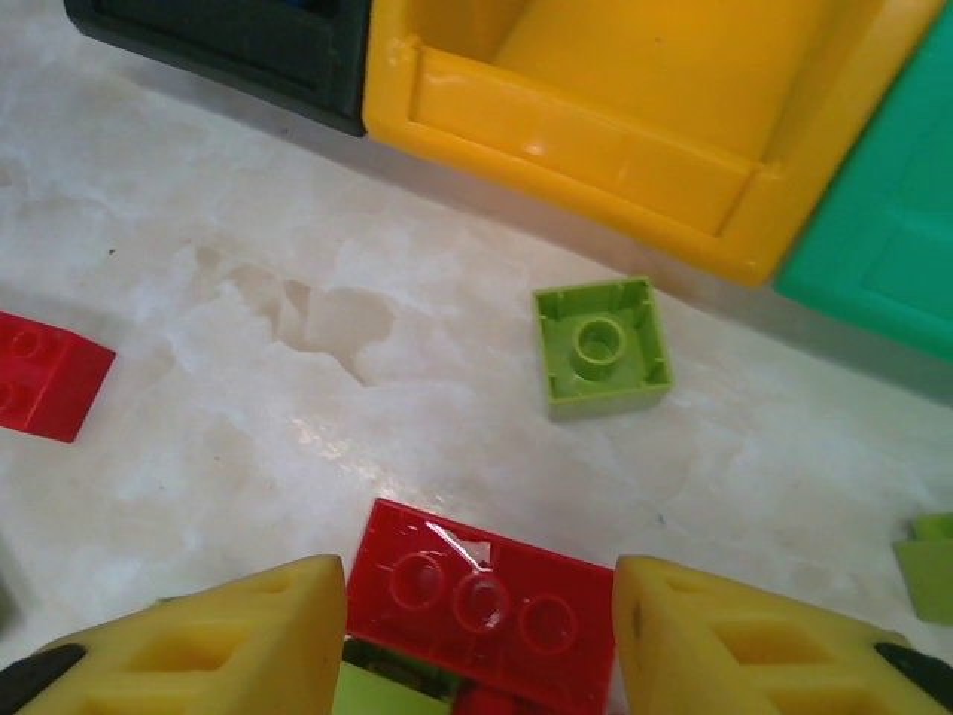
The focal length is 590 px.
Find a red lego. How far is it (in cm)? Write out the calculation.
Pixel: (508, 614)
Edges: (466, 676), (508, 539)
Apparent size = sqrt((508 - 466)^2 + (676 - 539)^2) = 143 px
True size: about 3.1 cm
Distance = focal length * true size / apparent size = 590 * 3.1 / 143 = 12.8 cm
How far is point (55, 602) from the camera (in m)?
0.167
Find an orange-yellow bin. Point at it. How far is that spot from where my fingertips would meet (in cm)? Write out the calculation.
Where the fingertips would meet: at (480, 585), depth: about 9.3 cm
Orange-yellow bin: at (577, 110), depth: about 14.7 cm
Forward = object depth - fingertip depth = 14.7 - 9.3 = 5.4 cm
Right of the fingertips: about 2.5 cm
Down from the fingertips: about -9.9 cm
Total distance = sqrt(forward^2 + right^2 + down^2) = sqrt(5.4^2 + 2.5^2 + (-9.9)^2) = 11.6 cm
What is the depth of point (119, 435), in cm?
18.1
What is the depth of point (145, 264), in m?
0.200
